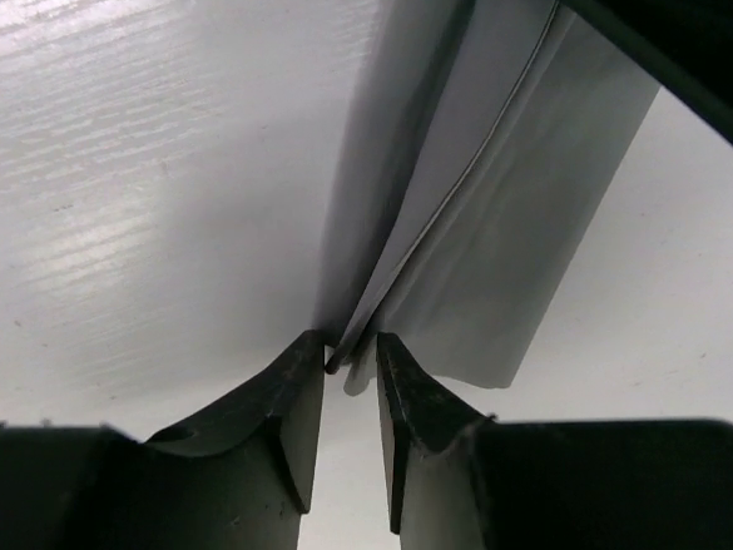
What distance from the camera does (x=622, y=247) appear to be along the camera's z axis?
0.539 ft

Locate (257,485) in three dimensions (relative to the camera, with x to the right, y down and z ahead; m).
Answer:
(-0.016, 0.031, 0.071)

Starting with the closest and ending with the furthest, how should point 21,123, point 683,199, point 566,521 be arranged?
point 566,521
point 21,123
point 683,199

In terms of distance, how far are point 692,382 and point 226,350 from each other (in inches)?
7.68

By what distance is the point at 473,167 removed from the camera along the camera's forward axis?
136mm

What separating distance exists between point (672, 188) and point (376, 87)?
10.4 cm

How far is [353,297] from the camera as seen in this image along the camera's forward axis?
15.1 centimetres

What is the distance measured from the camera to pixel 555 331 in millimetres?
176

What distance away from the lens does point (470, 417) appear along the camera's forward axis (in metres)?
0.082

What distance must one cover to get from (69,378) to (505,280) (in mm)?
138

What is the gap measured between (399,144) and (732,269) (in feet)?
0.465

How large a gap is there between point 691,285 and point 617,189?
0.194 ft

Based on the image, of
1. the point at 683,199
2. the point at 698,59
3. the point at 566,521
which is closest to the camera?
the point at 566,521

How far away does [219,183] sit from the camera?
12.6 cm

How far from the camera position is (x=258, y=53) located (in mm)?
113

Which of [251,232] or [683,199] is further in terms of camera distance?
[683,199]

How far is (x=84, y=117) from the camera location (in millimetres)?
112

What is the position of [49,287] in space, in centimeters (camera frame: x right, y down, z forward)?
(-8.4, 0.3, 13.0)

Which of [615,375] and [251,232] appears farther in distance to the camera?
[615,375]

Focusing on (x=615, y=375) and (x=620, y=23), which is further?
(x=615, y=375)

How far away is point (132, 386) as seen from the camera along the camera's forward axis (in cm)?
15.1

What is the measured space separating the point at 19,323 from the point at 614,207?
179 millimetres

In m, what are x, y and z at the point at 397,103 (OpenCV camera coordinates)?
(0.008, -0.043, 0.125)
